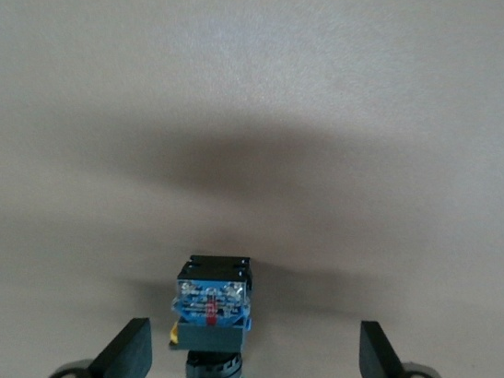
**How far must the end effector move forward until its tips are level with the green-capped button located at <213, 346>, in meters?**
It's 0.005 m.

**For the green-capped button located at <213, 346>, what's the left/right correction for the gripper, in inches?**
Looks like 0.9 in to the left.

